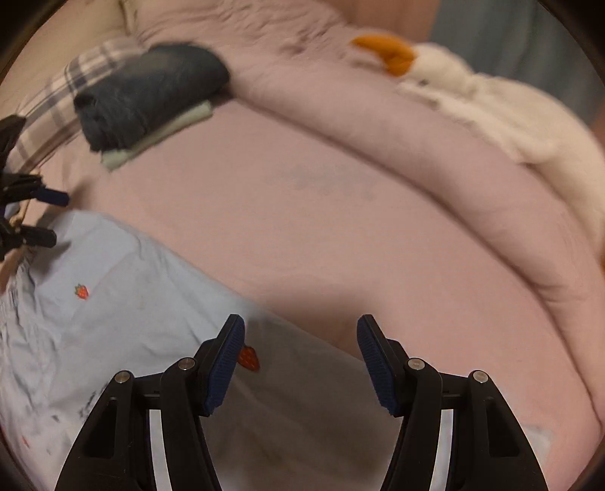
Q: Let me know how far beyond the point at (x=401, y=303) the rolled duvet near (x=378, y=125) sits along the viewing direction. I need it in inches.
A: About 1.4 inches further away.
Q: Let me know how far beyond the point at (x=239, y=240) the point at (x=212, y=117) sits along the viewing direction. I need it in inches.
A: About 3.6 inches further away.
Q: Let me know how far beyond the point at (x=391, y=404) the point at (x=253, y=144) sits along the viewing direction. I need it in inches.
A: About 6.8 inches further away.
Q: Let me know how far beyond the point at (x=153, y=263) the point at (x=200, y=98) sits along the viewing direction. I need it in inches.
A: About 3.0 inches further away.
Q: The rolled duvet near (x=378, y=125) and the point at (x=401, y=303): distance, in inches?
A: Roughly 6.6 inches in a straight line.
